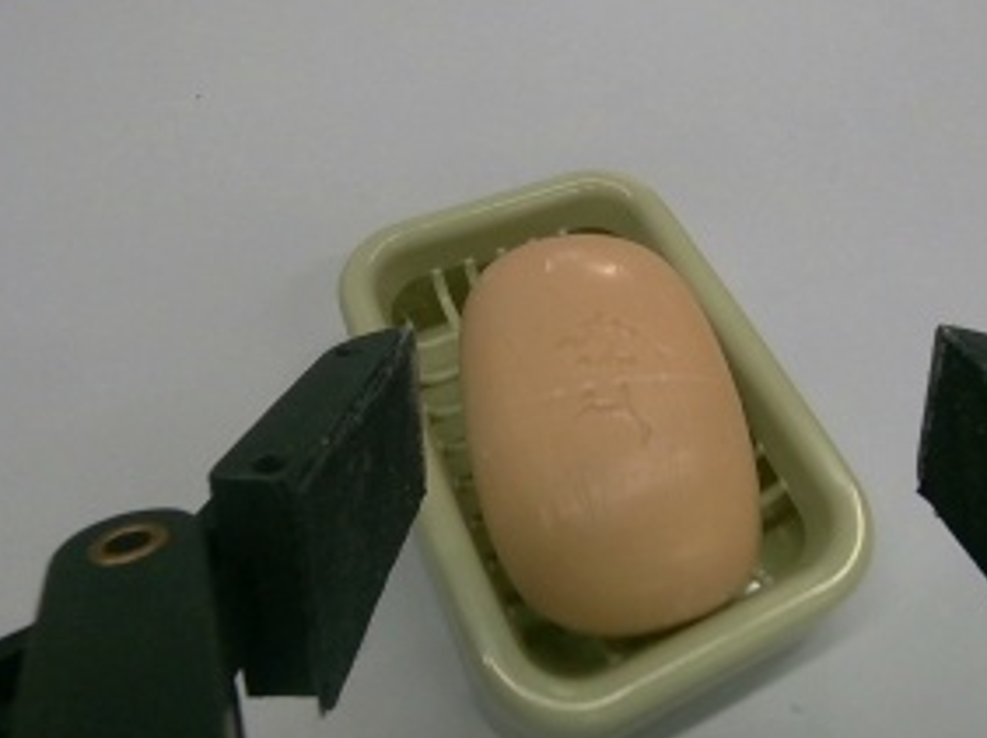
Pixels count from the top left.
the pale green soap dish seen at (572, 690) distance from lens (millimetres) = 130
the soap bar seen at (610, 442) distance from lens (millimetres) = 142
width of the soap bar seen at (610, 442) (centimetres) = 5.4
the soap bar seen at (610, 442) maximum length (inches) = 3.3
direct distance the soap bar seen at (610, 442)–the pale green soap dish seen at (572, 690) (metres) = 0.043
